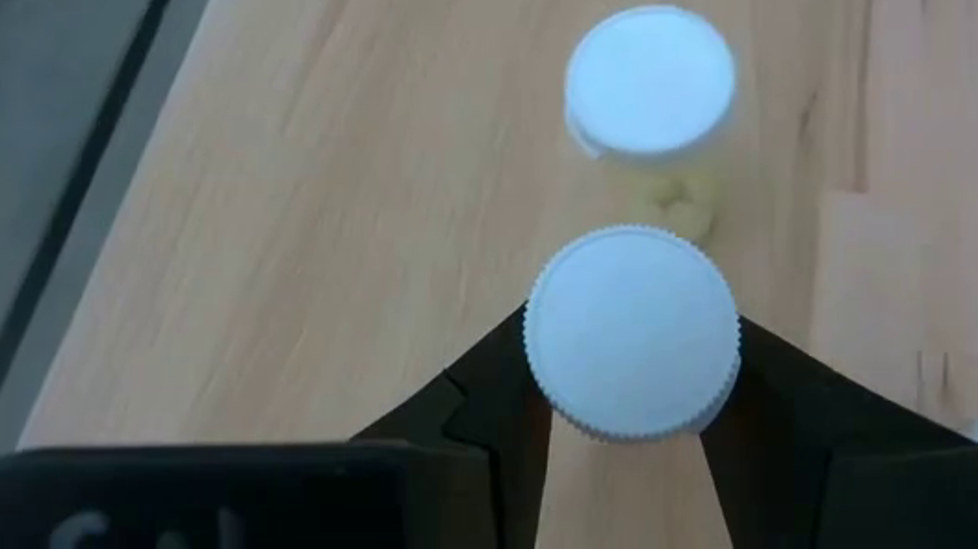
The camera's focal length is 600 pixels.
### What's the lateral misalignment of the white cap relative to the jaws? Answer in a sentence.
My estimate is 3 millimetres to the right.

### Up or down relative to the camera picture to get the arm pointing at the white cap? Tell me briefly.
Looks like up.

